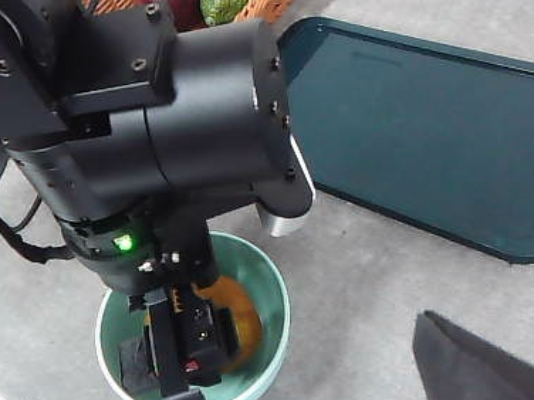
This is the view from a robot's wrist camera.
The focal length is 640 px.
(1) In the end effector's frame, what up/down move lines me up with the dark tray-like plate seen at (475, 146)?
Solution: down by 2.8 inches
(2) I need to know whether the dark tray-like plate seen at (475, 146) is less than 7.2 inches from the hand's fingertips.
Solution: no
